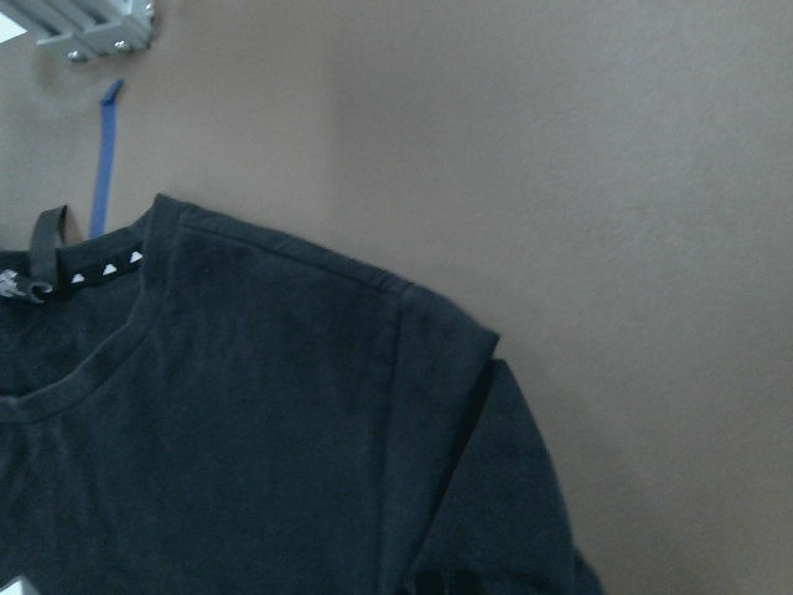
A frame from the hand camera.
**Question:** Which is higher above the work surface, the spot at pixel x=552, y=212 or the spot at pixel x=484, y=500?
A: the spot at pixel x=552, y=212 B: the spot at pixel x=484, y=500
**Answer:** B

